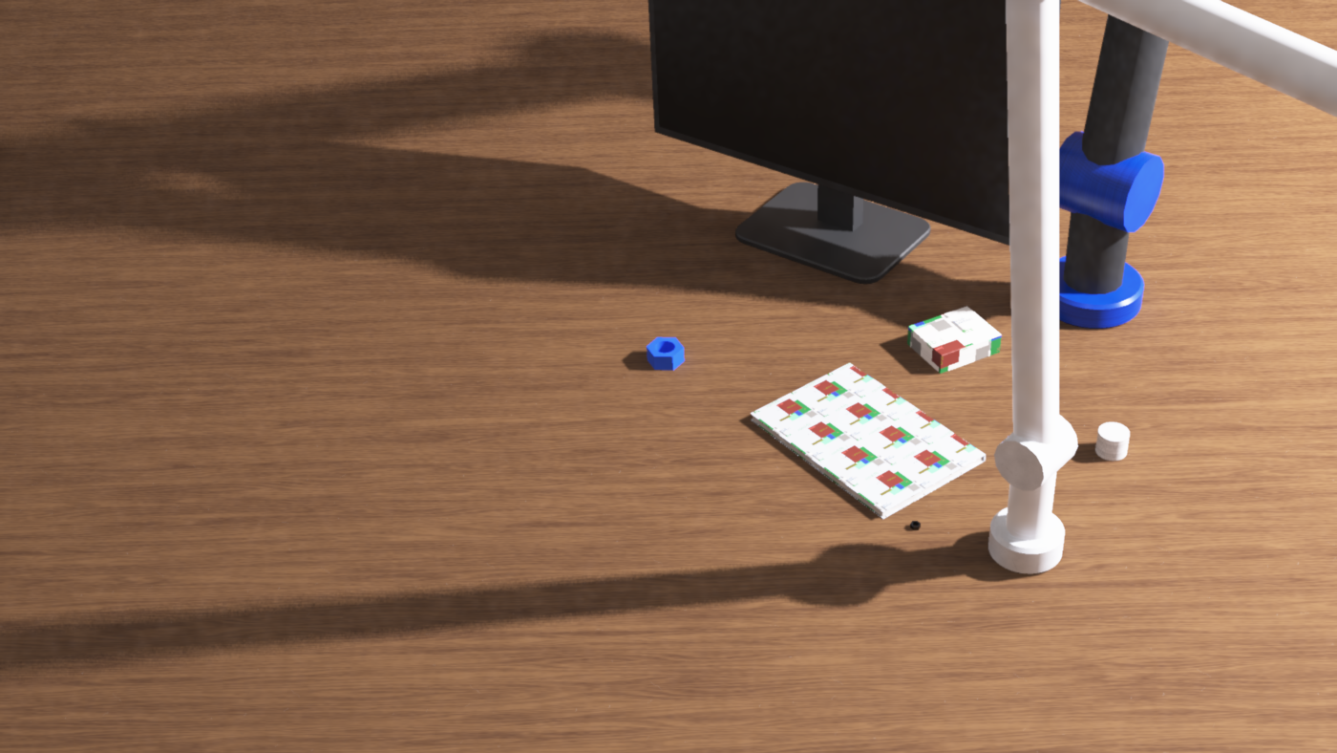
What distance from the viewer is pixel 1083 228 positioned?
207.3cm

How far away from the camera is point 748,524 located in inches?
73.20

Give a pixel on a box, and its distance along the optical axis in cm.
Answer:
(954, 339), 206.7 cm

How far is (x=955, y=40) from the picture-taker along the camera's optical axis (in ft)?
6.691

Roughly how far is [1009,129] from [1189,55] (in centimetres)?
128.2

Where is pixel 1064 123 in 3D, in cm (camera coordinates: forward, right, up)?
(253.0, 57.2, 36.5)

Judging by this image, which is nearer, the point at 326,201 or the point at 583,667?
the point at 583,667

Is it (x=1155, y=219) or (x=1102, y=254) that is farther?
(x=1155, y=219)

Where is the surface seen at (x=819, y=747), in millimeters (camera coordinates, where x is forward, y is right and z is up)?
(1608, 139, -341)

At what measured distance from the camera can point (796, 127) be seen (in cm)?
225.2

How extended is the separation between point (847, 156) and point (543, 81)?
658mm

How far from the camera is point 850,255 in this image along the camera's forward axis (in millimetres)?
2253

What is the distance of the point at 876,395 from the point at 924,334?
11.5cm

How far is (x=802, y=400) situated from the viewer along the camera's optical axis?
79.19 inches

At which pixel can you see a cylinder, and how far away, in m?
(1112,441), 1.904 m

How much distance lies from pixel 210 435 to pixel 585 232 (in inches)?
23.18

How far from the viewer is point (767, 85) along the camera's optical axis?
88.42 inches

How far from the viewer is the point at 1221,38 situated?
1.344m

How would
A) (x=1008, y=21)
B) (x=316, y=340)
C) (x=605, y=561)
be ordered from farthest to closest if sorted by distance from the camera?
(x=316, y=340)
(x=605, y=561)
(x=1008, y=21)
